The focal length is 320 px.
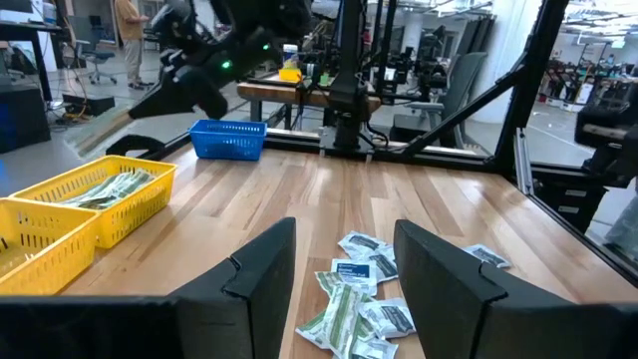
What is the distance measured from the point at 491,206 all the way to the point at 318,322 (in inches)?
16.71

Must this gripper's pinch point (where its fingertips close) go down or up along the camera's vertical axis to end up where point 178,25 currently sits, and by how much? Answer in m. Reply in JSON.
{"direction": "up", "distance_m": 0.203}

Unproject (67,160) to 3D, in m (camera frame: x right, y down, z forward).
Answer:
(-2.117, -0.196, 2.673)

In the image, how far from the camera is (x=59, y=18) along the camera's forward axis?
347.8 cm

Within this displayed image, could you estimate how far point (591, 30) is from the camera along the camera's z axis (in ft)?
11.163

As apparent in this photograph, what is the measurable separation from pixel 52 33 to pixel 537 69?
4.510 m

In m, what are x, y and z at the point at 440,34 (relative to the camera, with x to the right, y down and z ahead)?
(1.107, -1.384, 2.985)

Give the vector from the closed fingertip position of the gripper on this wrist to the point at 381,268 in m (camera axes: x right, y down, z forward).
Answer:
(0.061, 0.082, 0.272)

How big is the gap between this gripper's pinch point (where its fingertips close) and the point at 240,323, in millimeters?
63

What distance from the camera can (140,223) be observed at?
42.2 centimetres

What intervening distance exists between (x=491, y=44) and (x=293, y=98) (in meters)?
2.986

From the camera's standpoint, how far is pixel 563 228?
0.525 metres

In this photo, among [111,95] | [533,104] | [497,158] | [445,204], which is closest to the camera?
[445,204]

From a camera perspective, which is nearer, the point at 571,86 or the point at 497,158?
the point at 497,158

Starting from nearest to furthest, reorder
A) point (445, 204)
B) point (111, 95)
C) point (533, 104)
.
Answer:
point (445, 204) < point (533, 104) < point (111, 95)

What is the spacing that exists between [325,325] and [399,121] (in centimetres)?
160.9

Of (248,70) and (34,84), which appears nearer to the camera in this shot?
(248,70)

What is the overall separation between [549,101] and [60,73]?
577.9 centimetres

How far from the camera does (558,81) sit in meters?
3.637

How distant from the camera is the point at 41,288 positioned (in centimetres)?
28.1

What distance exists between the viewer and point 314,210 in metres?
0.507

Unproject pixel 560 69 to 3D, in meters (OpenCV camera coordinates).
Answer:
(2.697, -1.283, 3.598)

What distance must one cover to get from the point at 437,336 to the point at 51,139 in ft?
13.105

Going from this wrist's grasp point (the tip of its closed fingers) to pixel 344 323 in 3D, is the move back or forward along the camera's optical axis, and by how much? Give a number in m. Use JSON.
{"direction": "forward", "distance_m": 0.189}

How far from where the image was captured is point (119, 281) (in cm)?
32.8

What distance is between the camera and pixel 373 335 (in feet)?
0.955

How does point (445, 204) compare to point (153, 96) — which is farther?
point (445, 204)
